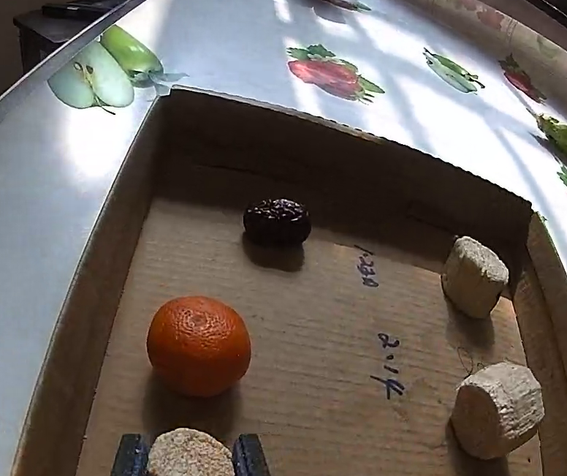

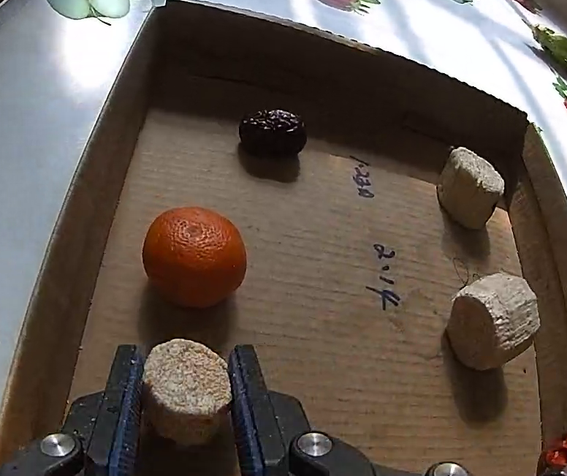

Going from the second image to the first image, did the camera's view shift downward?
no
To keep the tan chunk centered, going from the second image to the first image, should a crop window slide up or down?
down
